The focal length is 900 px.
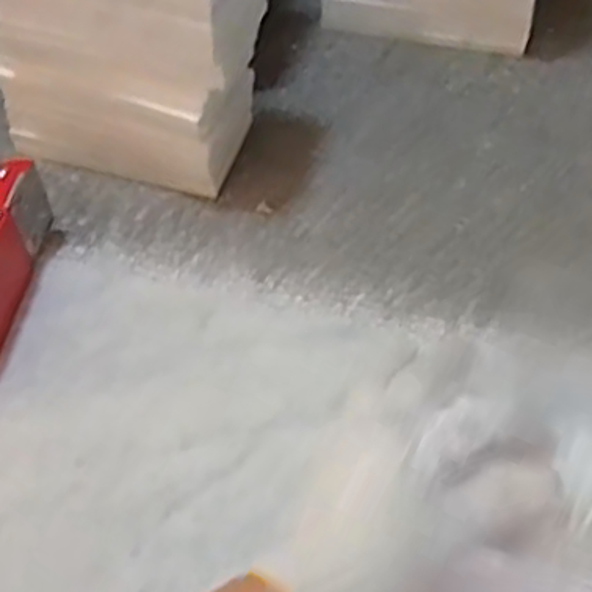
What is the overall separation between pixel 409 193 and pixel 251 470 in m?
0.23

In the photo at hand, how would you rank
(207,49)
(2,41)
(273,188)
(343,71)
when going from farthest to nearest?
1. (343,71)
2. (273,188)
3. (2,41)
4. (207,49)

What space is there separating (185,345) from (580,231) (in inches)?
10.32

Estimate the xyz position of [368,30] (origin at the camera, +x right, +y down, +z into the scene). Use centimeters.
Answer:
(5.5, -20.2, 69.7)

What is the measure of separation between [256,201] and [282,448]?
189mm

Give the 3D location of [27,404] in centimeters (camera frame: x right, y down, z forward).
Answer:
(-15.2, 6.2, 50.3)

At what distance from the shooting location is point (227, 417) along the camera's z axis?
0.50m

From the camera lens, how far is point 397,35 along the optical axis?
0.69 meters

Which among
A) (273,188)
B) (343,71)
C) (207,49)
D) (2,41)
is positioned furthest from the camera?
(343,71)

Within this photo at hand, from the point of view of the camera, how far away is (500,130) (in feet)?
2.10

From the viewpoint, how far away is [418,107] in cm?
65.4

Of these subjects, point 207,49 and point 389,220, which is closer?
point 207,49

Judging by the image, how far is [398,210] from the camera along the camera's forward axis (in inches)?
23.53

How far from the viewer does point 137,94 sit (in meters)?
0.53

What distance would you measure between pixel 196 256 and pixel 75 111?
0.12 m

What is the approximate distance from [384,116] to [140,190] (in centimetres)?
18.2

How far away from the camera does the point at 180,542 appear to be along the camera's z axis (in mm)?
457

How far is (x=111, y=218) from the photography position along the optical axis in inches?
23.44

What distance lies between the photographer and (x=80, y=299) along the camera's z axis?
54.4 cm

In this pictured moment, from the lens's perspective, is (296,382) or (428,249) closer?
(296,382)

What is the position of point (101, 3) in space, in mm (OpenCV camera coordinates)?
(-105, -156, 482)

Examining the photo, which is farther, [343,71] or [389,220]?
[343,71]
